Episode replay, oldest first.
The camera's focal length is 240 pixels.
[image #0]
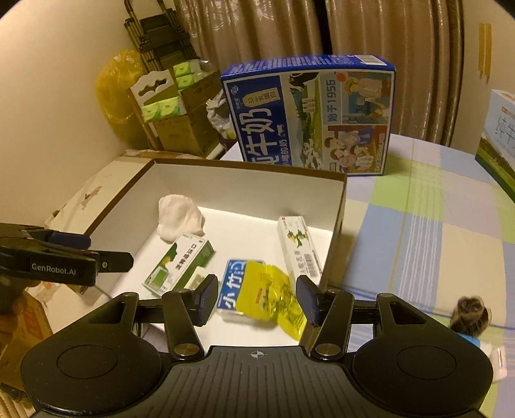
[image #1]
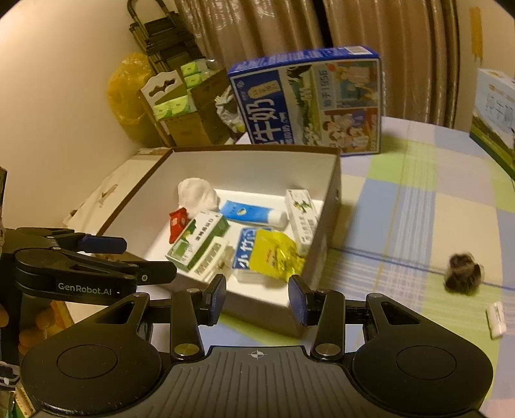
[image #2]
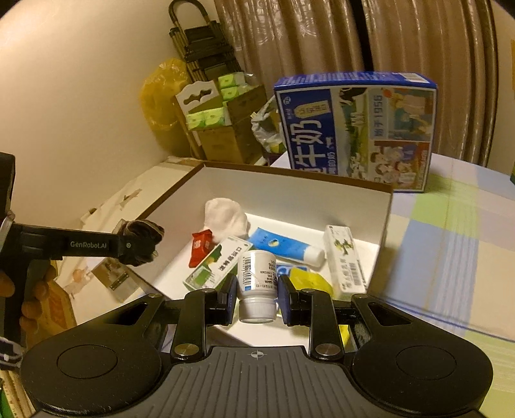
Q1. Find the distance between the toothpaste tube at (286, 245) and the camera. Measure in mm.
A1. 379 millimetres.

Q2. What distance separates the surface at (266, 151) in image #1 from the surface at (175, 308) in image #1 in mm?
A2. 341 millimetres.

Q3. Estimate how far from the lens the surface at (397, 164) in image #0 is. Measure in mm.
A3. 452 millimetres.

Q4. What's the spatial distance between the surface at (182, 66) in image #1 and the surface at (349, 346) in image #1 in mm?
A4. 1615 millimetres.

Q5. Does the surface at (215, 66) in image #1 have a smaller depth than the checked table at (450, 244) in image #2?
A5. No.

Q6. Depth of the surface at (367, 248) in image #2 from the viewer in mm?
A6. 351 millimetres.

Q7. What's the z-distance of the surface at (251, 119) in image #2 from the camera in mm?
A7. 1133 millimetres.

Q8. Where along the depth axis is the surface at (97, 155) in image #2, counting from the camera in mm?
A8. 1270 millimetres.

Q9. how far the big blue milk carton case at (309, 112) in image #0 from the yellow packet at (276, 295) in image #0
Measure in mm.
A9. 285 millimetres.

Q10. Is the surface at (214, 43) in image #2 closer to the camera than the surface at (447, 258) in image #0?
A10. No.

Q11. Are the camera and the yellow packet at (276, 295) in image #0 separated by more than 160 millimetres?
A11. Yes.

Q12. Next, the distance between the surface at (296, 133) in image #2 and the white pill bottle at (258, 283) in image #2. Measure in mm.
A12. 337 millimetres.

